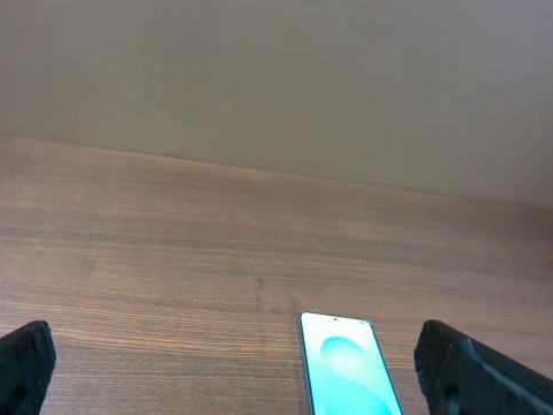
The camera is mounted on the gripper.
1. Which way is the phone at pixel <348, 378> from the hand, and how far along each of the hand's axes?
8.7 centimetres to the right, 17.6 centimetres down, 13.3 centimetres forward
